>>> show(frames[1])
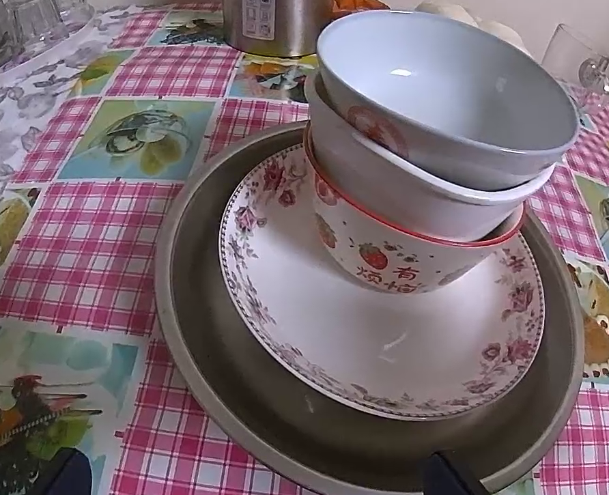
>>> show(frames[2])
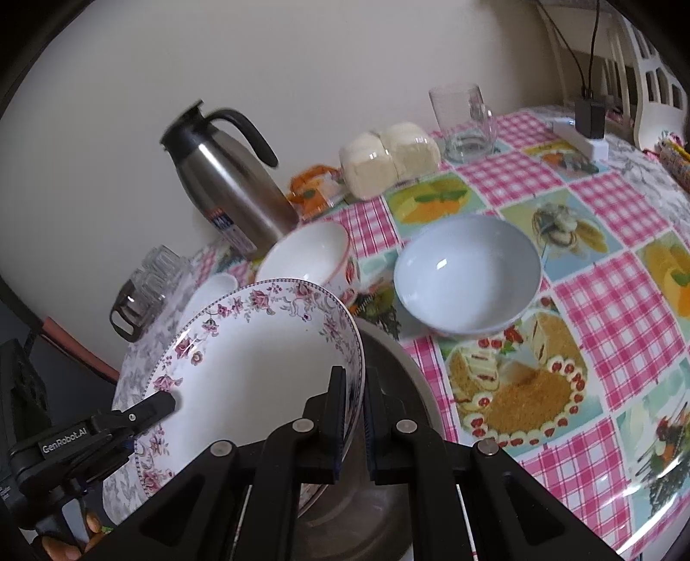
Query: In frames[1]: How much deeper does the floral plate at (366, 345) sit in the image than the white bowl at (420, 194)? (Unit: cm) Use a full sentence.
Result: The camera's distance to the floral plate at (366, 345) is greater than its distance to the white bowl at (420, 194) by 5.4 cm.
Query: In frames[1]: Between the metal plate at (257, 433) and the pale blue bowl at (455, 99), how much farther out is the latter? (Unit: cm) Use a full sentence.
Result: The pale blue bowl at (455, 99) sits deeper in the scene than the metal plate at (257, 433), by 5.6 cm.
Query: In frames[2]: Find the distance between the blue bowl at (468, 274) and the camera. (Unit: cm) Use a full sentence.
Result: The depth of the blue bowl at (468, 274) is 21.6 cm.
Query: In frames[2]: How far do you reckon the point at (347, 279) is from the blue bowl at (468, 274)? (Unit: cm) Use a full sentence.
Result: The blue bowl at (468, 274) lies at a distance from the point at (347, 279) of about 10.9 cm.
